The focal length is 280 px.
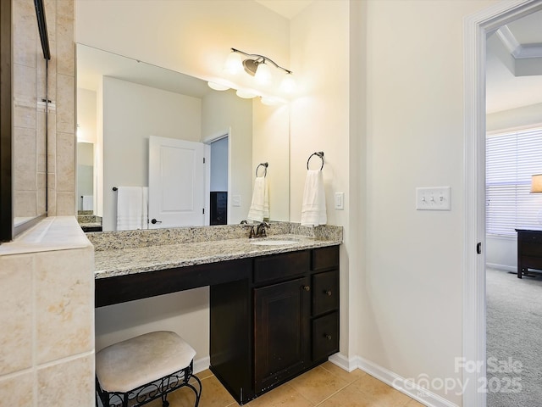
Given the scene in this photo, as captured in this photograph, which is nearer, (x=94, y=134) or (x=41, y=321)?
(x=41, y=321)

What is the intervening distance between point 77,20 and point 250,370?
2.07m

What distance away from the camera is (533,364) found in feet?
6.32

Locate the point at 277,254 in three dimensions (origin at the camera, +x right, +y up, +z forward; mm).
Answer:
(37, -300, 1630)

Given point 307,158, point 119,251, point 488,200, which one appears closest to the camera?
point 119,251

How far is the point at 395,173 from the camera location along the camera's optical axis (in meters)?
1.77

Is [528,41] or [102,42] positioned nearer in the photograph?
[102,42]

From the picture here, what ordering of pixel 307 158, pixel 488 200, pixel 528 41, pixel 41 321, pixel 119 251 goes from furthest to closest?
1. pixel 488 200
2. pixel 528 41
3. pixel 307 158
4. pixel 119 251
5. pixel 41 321

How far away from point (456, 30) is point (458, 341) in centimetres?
167

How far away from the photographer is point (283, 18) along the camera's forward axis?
2.31 m

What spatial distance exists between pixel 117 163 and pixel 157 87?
0.53m

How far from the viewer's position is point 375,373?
183 centimetres

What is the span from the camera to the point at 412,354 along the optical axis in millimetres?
1671

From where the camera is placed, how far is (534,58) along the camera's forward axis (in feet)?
9.77

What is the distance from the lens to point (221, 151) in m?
2.05

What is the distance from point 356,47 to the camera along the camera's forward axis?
1.95 m

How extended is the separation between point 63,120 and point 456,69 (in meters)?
2.07

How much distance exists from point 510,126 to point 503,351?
3.83 metres

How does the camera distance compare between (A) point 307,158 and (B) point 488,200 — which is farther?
(B) point 488,200

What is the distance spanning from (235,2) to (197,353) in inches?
96.9

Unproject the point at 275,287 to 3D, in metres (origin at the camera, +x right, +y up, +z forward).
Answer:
(0.03, -0.49, 1.62)

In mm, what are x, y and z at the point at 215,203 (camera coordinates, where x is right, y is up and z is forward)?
(-399, 3, 2004)

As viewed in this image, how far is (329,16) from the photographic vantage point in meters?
2.02
